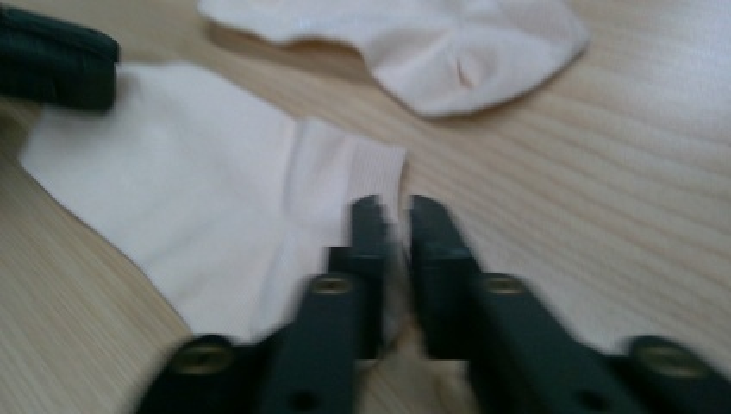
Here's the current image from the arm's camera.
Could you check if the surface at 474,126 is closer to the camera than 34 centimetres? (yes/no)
yes
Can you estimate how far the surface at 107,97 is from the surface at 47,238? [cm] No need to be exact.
approximately 6 centimetres
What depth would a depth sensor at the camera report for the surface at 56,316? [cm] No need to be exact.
approximately 13 centimetres
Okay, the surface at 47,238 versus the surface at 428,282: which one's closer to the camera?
the surface at 428,282
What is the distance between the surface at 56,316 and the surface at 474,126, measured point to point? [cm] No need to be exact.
approximately 17 centimetres
